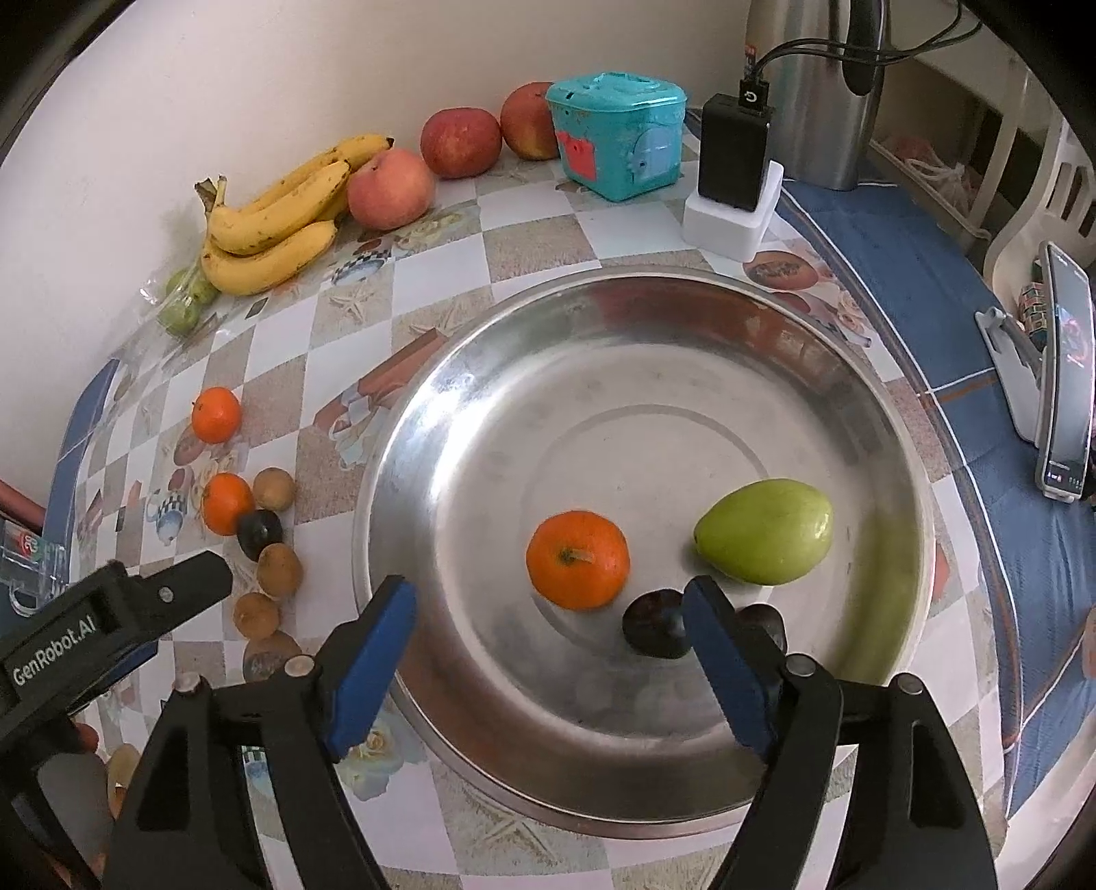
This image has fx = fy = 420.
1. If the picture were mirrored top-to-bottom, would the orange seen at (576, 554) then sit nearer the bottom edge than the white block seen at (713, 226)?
no
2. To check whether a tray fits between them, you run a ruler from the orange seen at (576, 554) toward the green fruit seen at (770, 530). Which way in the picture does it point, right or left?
right
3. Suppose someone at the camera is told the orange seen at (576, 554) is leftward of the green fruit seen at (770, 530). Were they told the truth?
yes
